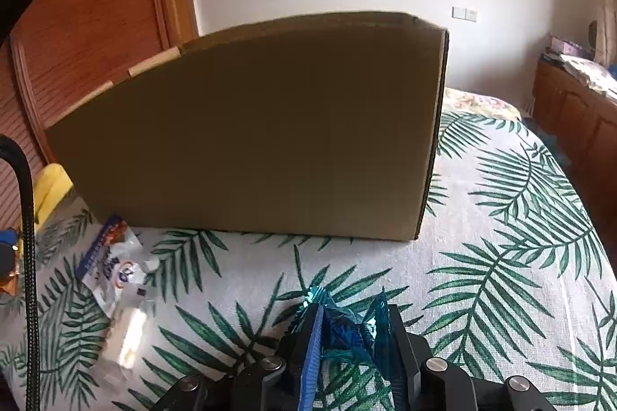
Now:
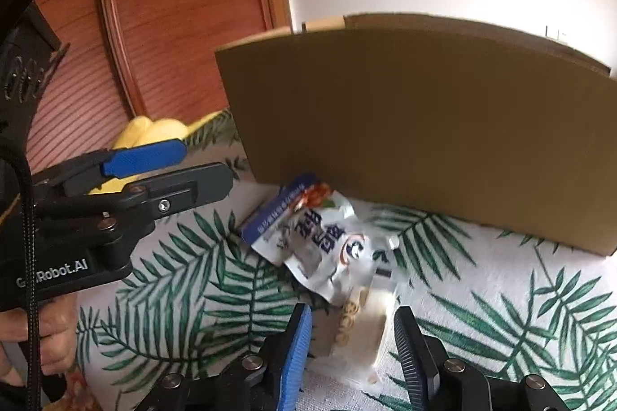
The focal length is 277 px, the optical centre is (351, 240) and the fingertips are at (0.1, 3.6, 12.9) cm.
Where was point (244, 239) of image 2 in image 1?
[78, 275]
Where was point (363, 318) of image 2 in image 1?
[118, 330]
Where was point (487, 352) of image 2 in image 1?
[210, 362]
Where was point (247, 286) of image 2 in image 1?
[81, 311]
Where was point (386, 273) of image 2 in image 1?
[143, 292]
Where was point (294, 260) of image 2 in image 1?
[98, 289]
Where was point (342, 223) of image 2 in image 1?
[124, 254]
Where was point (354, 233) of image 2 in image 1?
[125, 262]
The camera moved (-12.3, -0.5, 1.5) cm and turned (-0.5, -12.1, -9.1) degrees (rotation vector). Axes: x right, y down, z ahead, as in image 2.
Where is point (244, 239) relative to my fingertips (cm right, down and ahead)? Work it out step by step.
In image 1: (78, 275)
Lens distortion: too large to triangulate
Depth ≈ 16.7 cm
Right of the camera ≈ -6.8 cm
Down from the camera ≈ 0.0 cm
From the fingertips = (right, down, depth) − fingertips = (-6.8, 0.0, 16.7) − (0.1, 3.6, 12.9) = (-6.9, -3.6, 3.8) cm
Between the fingers? no
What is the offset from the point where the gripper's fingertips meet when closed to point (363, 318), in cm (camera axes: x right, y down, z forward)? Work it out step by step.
In image 1: (118, 330)
Lens distortion: too large to triangulate
Depth ≈ 12.4 cm
Right of the camera = (x − centre x) × depth ÷ focal length = (363 − 351) × 12.4 ÷ 277 = 0.5 cm
Down from the camera = (y − centre y) × depth ÷ focal length = (318 − 240) × 12.4 ÷ 277 = 3.5 cm
From the fingertips = (right, down, depth) − fingertips = (0.5, 3.5, 12.4) − (0.1, 3.6, 12.9) = (0.4, -0.1, -0.5) cm
Between the fingers? yes
